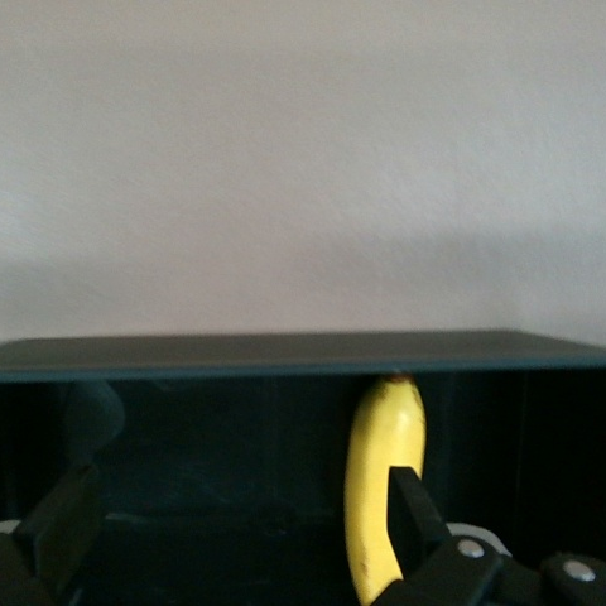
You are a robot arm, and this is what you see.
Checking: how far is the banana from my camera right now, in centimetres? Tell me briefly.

Around 25.1 cm.

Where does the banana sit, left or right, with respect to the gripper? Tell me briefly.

That's right.

